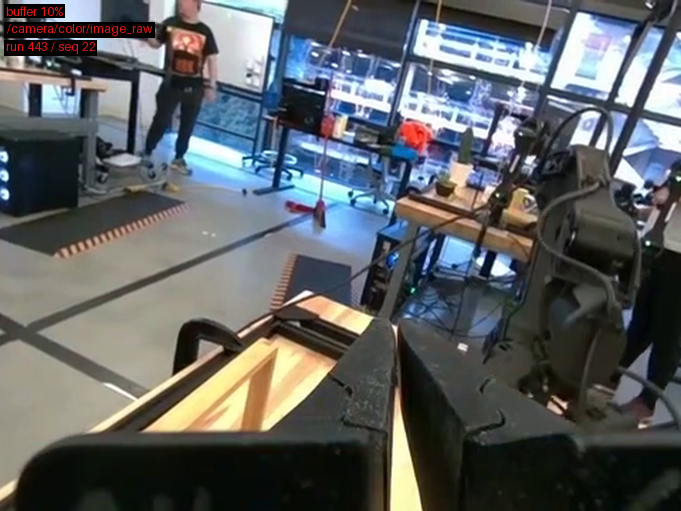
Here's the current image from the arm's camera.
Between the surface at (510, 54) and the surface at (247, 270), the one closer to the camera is the surface at (247, 270).
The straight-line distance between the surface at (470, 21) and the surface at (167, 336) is 3.93 m.
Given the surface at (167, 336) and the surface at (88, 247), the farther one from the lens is the surface at (88, 247).
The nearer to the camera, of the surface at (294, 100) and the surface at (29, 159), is the surface at (29, 159).
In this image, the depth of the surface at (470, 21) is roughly 4.32 m.
